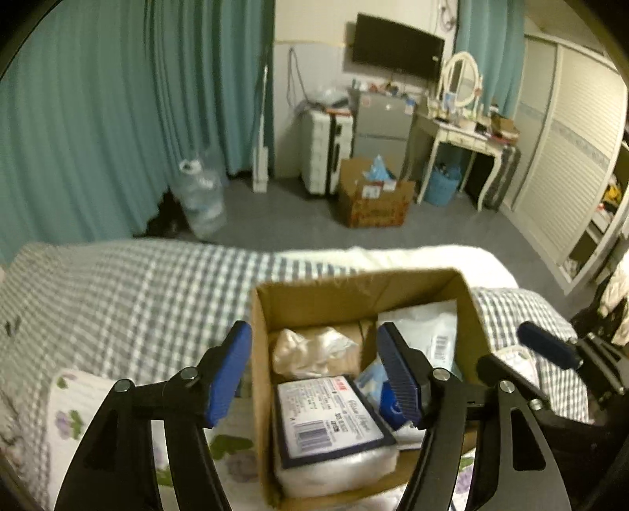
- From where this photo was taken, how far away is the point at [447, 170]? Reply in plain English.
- The point at [447, 170] sits 169.1 cm from the camera.
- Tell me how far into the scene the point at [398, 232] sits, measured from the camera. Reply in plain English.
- From where the picture was taken, the point at [398, 232] is about 149.3 cm away.
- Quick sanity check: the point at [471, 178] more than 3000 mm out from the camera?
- no
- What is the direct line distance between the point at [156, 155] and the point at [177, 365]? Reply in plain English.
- The point at [177, 365] lies at a distance from the point at [156, 155] of about 185.1 cm.
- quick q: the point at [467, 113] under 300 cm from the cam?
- yes
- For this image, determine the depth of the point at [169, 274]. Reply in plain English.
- From the viewpoint of this photo, the point at [169, 274] is 32.6 cm away.
